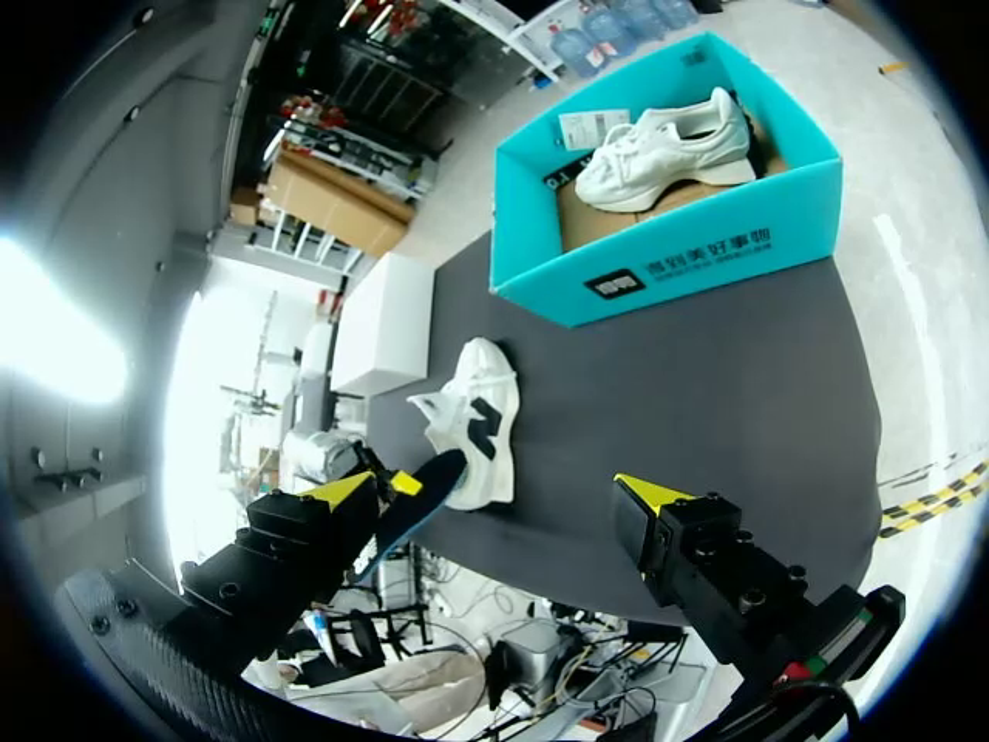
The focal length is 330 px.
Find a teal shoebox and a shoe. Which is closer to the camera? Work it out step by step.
Teal shoebox: at (708, 246), depth ≈ 24.8 cm
Shoe: at (472, 413), depth ≈ 49.5 cm
Depths: 24.8 < 49.5
Closer: teal shoebox
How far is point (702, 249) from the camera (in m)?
0.256
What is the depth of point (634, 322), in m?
0.400
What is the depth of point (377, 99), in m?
3.067
